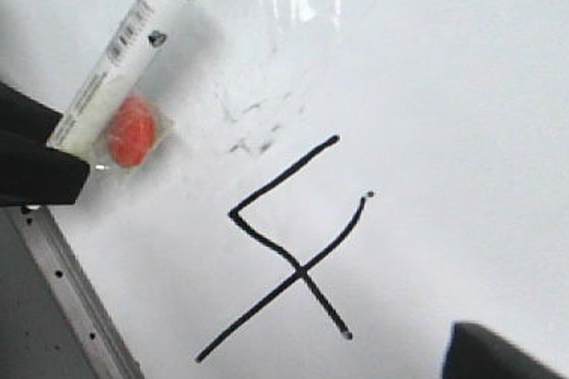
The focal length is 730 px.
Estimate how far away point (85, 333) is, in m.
0.312
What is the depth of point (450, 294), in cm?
22.7
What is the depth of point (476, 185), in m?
0.224
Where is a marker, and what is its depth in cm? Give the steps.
Location: (149, 23)
Endpoints: (109, 44), (145, 68)
Size in the image = √((145 − 109)² + (68 − 44)²) = 43 px
Actual size ≈ 1.5 cm
Depth = focal length × actual size / size in the image = 730 × 1.5 / 43 = 25.5 cm
